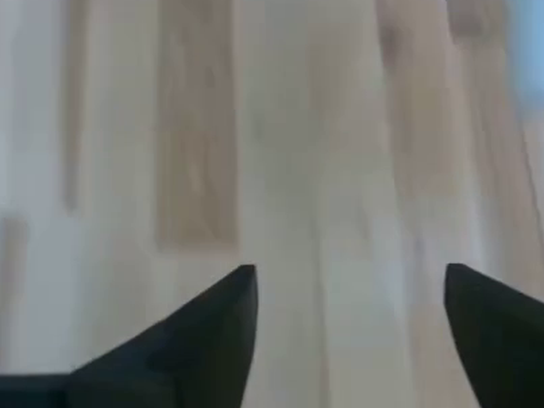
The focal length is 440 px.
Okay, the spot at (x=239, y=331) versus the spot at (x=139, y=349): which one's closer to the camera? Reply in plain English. Going with the spot at (x=139, y=349).
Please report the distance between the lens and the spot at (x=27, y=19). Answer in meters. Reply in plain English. Roughly 0.287m from the viewpoint.
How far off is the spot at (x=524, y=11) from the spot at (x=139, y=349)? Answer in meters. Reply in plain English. Estimated: 0.292m.
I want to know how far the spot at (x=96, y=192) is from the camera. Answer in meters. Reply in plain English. 0.257m from the camera.
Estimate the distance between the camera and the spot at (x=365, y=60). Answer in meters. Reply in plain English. Approximately 0.258m.
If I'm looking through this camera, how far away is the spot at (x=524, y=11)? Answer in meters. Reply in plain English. Somewhere near 0.255m.
